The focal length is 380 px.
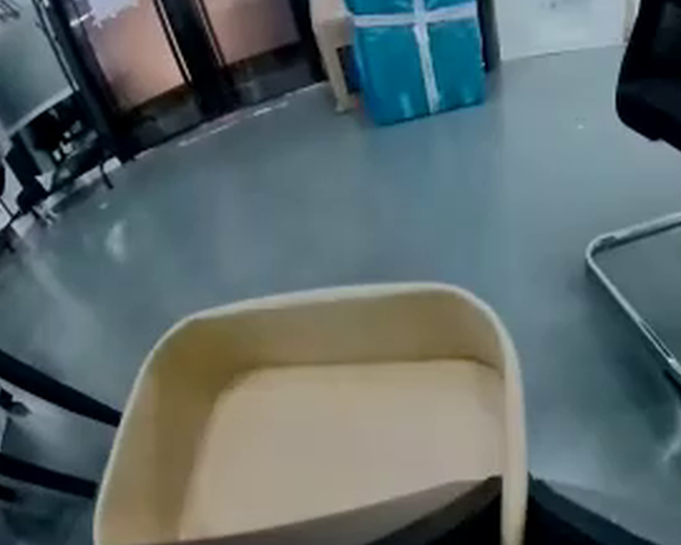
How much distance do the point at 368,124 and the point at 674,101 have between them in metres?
1.55

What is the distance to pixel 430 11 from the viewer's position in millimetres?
1381

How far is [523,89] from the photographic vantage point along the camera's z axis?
5.464 feet

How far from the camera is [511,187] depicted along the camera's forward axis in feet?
3.46

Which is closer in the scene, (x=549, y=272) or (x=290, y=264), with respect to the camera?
(x=549, y=272)

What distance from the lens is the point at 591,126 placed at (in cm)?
119.2

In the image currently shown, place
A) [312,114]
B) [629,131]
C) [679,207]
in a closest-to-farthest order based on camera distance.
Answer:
[679,207]
[629,131]
[312,114]

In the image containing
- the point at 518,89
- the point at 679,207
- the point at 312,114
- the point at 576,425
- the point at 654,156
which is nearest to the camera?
the point at 576,425

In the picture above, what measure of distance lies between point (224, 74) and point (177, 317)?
2083 millimetres

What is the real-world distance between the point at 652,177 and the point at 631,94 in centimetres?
68.6

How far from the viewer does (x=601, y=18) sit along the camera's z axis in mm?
1916

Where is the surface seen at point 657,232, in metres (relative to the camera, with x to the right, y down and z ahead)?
(0.743, -0.115, 0.701)

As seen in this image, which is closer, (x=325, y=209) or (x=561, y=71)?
(x=325, y=209)

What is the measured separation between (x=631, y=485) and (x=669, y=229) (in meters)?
0.66

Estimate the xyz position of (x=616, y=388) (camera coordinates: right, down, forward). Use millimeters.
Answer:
(447, 200, 504)

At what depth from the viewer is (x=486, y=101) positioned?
1.63m

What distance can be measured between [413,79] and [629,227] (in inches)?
45.74

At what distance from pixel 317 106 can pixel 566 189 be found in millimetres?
1698

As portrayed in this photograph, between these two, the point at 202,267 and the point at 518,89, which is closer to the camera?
the point at 202,267

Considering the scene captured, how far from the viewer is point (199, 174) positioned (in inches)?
81.33

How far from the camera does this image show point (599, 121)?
120.8cm

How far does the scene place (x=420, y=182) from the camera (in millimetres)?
1238

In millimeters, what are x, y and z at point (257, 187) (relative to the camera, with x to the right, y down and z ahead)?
(-343, -341, 1651)
